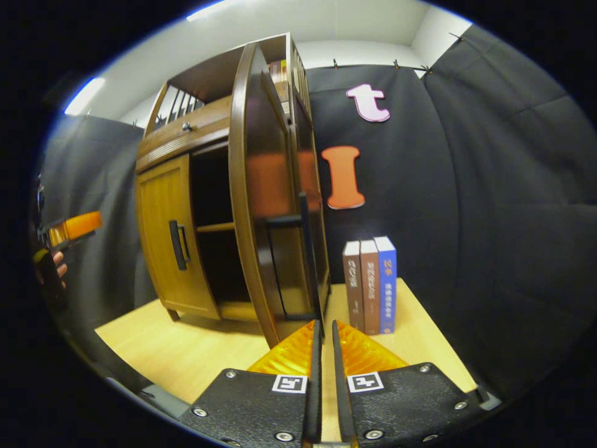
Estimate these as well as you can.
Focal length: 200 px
lens-to-pixel [170, 135] distance (inches) = 18.5
closer: pixel [344, 141] or pixel [185, 242] = pixel [185, 242]
pixel [465, 308] depth estimate (inches) = 25.7
more remote of pixel [368, 275] and pixel [387, 129] = pixel [387, 129]
direct distance pixel [344, 141]–pixel [368, 275] (inches) = 27.5
